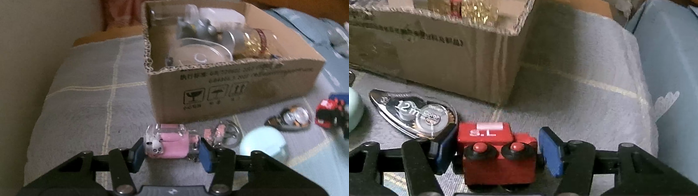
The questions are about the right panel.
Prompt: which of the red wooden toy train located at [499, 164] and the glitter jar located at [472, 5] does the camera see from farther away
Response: glitter jar

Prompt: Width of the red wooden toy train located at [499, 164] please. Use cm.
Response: 3.8

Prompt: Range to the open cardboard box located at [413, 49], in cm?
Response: 17.6

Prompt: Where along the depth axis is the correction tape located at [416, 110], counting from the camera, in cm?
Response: 18.1

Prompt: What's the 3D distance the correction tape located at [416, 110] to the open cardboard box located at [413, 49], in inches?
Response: 1.9

